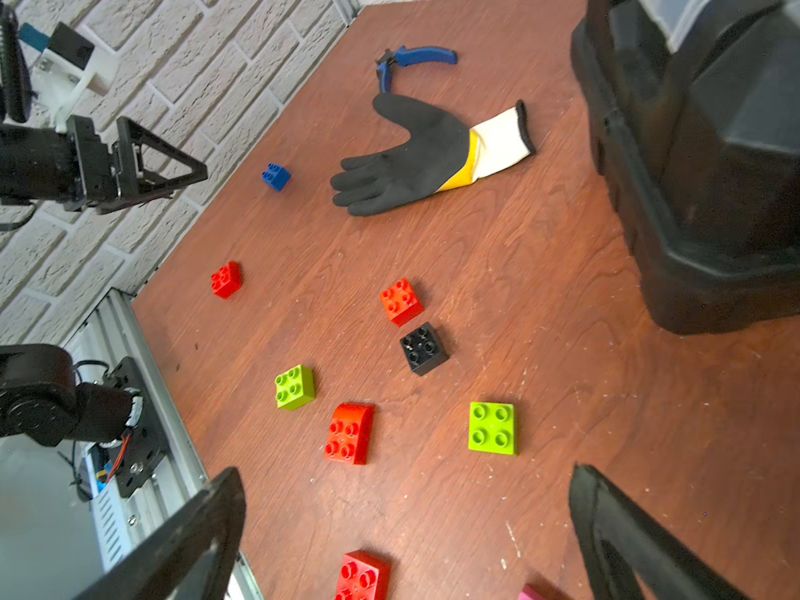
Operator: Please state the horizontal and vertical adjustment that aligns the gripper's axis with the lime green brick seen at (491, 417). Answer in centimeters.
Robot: It's 5.8 cm right and 9.5 cm down in the gripper's frame.
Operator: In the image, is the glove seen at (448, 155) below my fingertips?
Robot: No.
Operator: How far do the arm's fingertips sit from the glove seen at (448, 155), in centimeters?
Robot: 34.0 cm, roughly.
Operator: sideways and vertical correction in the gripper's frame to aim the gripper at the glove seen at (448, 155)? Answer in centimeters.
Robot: To center the glove seen at (448, 155) on the tool axis, the gripper moves 3.9 cm right and 5.0 cm up.
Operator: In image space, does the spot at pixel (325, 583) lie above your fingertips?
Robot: No.
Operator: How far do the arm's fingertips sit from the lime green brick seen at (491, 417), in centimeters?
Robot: 16.3 cm, roughly.
